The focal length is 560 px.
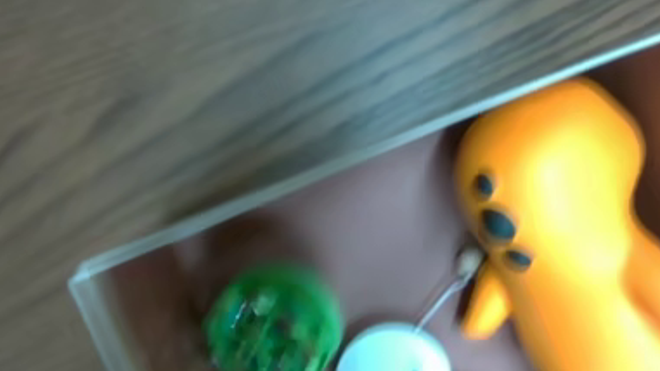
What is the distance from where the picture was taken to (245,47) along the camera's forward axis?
0.24 meters

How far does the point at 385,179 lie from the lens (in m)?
0.24

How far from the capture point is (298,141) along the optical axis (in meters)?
0.24

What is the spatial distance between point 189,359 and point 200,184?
7.5 centimetres

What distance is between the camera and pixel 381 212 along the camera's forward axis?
24.5cm

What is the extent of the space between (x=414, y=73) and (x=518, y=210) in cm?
9.0

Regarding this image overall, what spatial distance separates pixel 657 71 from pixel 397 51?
104mm

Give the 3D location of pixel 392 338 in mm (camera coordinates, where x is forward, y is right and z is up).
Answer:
(237, 27, -66)

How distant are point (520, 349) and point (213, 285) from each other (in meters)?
0.14

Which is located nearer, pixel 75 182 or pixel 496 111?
pixel 496 111

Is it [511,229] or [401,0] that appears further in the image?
[401,0]

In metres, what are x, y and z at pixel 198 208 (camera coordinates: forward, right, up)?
(0.247, -0.056, -0.010)

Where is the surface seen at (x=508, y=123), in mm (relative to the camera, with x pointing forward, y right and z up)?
(179, 58, 20)

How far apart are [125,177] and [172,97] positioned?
39 mm

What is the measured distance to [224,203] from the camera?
247 mm

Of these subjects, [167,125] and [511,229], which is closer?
[511,229]

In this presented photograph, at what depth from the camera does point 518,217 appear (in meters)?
0.18

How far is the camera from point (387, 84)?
244 millimetres

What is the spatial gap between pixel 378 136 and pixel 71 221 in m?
0.14

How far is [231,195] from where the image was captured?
24.6cm

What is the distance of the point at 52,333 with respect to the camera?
0.25m
